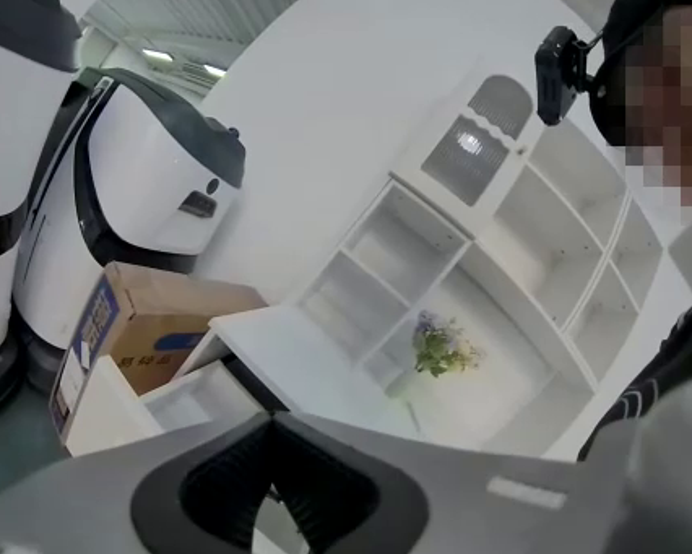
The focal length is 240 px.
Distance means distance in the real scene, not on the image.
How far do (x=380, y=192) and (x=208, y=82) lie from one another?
14.269 feet

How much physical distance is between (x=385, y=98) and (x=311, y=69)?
40.8cm

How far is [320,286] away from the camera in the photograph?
943 mm

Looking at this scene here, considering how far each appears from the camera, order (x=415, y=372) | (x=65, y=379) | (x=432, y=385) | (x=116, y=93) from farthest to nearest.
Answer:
(x=432, y=385) → (x=415, y=372) → (x=116, y=93) → (x=65, y=379)

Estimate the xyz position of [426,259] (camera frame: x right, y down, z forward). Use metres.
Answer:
(0.296, -0.066, 0.928)

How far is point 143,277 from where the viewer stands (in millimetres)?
396

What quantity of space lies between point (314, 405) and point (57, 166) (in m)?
0.860

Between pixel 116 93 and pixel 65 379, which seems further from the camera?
pixel 116 93

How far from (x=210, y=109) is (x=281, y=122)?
462mm

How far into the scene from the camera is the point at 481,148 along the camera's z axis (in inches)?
27.16

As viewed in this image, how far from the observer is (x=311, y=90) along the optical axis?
1.011 metres

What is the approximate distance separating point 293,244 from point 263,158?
16.96 inches

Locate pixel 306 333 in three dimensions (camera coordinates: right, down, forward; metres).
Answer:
(-0.105, 0.156, 0.656)

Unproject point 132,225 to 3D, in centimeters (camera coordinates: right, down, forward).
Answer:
(-51.0, -14.2, 45.0)

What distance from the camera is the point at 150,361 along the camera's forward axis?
0.421 meters

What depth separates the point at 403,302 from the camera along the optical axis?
69.1 centimetres

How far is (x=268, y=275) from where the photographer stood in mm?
970

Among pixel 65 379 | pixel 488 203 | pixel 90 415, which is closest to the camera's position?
pixel 90 415

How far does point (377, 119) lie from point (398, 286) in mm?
691

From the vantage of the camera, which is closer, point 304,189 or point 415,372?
point 415,372

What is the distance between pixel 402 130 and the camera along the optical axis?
96.1 cm

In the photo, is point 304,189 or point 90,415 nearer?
point 90,415

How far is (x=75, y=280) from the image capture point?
1.246ft
